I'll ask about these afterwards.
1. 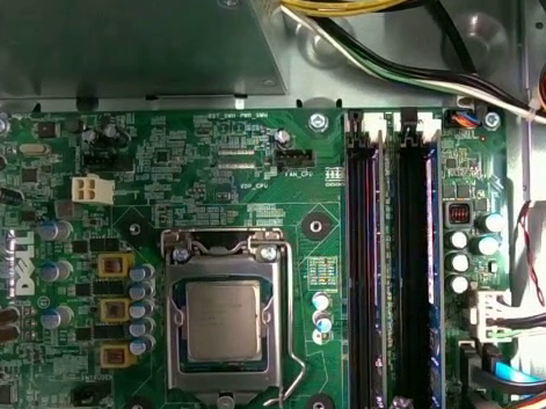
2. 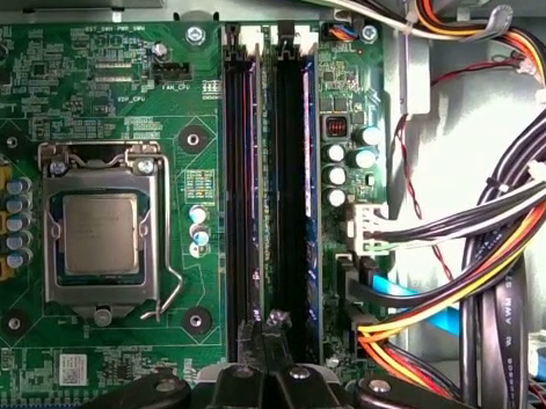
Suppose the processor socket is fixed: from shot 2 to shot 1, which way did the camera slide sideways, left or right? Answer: left
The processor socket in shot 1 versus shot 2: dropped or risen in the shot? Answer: dropped
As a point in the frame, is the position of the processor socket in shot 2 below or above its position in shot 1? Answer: above
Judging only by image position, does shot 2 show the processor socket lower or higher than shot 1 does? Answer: higher
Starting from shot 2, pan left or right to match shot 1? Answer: left
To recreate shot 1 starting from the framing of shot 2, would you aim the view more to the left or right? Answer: left
